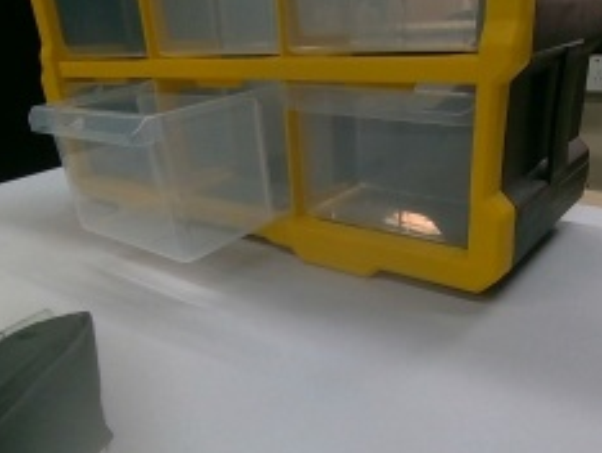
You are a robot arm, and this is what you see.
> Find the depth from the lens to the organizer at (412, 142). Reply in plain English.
The organizer at (412, 142) sits about 28.9 centimetres away.
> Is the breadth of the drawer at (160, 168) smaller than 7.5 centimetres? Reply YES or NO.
NO
